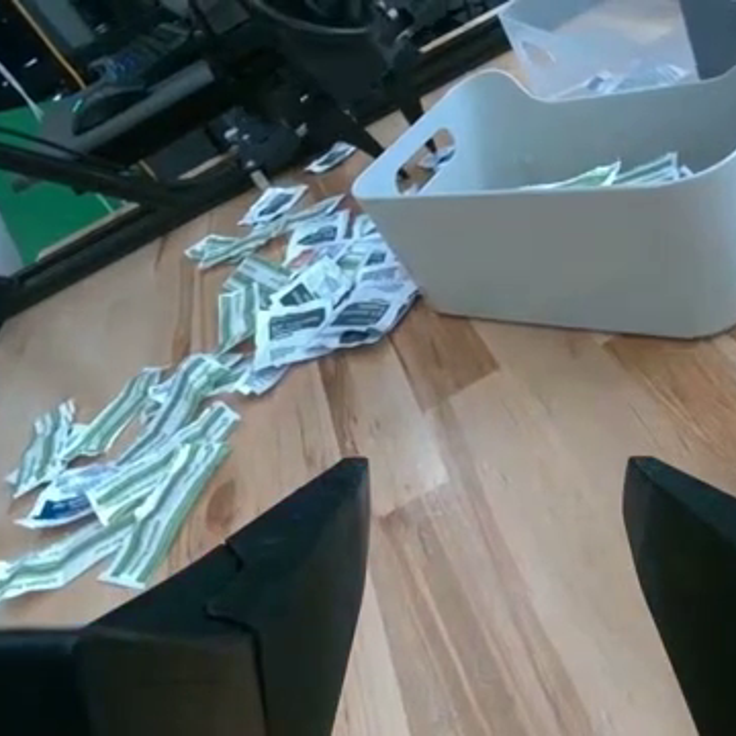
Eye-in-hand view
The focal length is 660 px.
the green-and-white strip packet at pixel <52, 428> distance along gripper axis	31.7 cm.
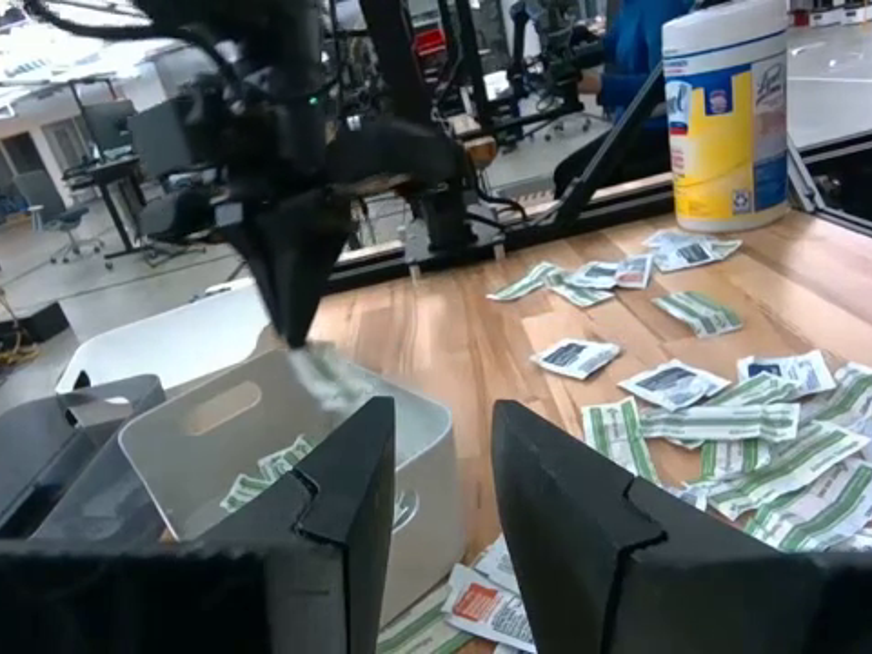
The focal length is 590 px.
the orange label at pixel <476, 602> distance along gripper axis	11.3 cm.
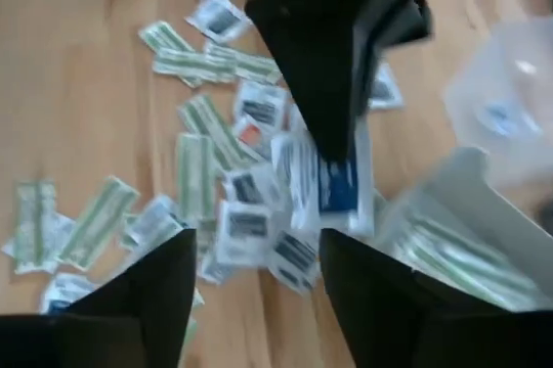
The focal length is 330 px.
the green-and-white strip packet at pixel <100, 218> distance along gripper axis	17.5 cm.
